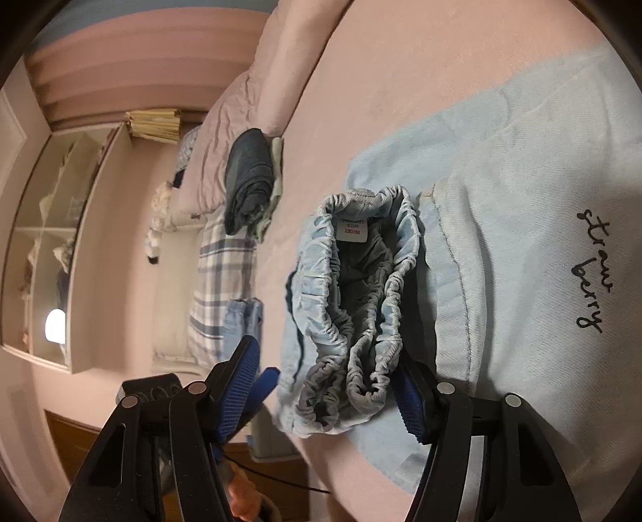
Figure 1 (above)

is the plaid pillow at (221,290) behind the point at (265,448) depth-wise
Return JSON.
{"result": false}
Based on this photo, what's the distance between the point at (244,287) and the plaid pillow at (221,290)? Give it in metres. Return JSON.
{"result_m": 0.080}
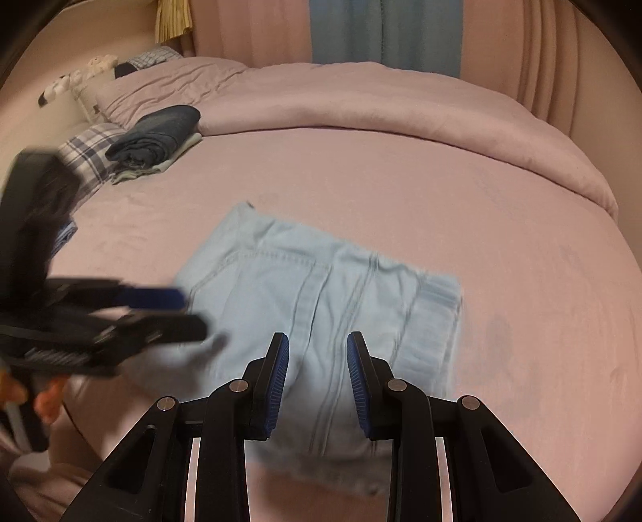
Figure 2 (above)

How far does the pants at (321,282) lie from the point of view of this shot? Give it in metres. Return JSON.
{"result_m": 0.201}
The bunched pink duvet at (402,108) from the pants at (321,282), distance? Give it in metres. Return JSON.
{"result_m": 0.464}
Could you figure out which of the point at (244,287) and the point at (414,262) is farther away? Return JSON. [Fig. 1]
{"result": "point at (244,287)"}
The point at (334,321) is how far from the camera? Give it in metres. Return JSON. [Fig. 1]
{"result_m": 0.107}
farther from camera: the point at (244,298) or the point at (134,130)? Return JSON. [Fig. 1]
{"result": "point at (134,130)"}
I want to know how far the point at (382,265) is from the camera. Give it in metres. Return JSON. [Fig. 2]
{"result_m": 0.205}
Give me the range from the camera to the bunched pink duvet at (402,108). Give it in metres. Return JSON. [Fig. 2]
{"result_m": 0.430}
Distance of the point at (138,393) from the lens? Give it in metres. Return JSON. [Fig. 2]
{"result_m": 0.162}
